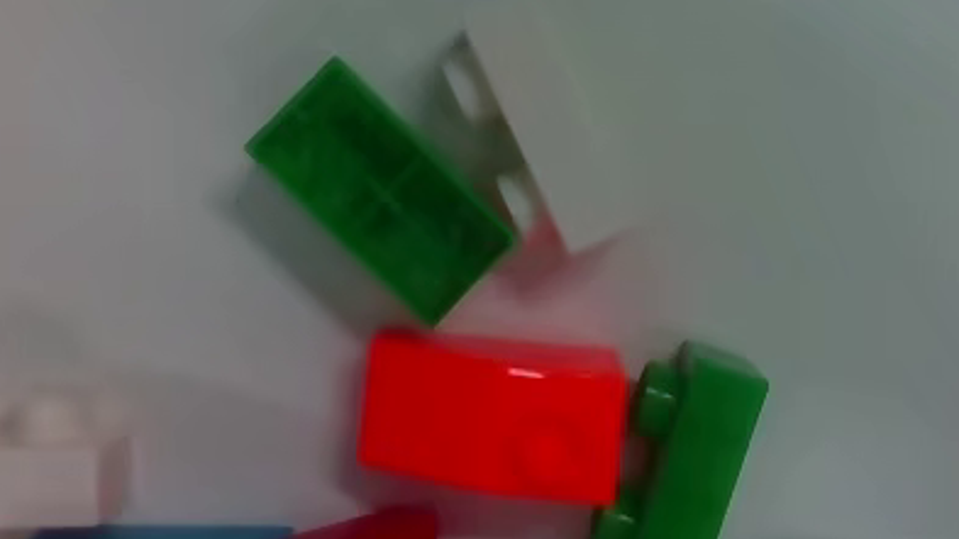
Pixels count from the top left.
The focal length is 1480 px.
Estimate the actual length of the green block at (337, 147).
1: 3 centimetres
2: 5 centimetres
1

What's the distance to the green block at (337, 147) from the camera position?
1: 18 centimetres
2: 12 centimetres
1

